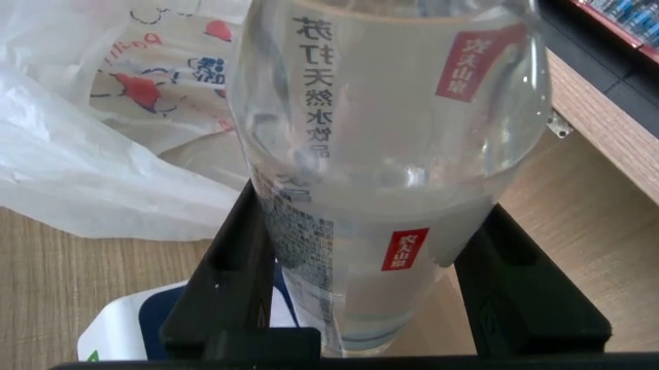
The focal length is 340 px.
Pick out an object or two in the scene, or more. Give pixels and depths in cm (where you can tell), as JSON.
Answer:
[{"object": "scanner", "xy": [135, 329], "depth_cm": 17.5}, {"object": "bottle", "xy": [386, 163]}, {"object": "bag", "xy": [113, 122]}]

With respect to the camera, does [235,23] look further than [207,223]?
Yes

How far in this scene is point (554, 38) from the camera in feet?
5.482

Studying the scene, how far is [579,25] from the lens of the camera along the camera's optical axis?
1618mm

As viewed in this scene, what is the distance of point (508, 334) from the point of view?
0.240 feet

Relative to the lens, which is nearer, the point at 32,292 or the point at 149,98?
the point at 32,292

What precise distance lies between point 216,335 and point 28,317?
0.631ft

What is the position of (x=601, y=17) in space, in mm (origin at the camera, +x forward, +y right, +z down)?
(1497, 1236, -754)

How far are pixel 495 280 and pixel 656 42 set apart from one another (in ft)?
6.510

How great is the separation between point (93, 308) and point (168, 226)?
2.61 inches

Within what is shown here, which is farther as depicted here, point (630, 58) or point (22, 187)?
point (630, 58)

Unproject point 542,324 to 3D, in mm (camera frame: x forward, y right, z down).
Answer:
(67, 43, 28)

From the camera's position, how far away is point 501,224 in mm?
89

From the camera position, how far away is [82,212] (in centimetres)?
21.1

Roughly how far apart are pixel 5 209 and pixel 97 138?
8.1 cm

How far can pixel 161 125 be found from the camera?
0.335 m

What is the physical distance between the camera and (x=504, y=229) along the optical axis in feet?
0.291

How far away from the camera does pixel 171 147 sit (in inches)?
12.99
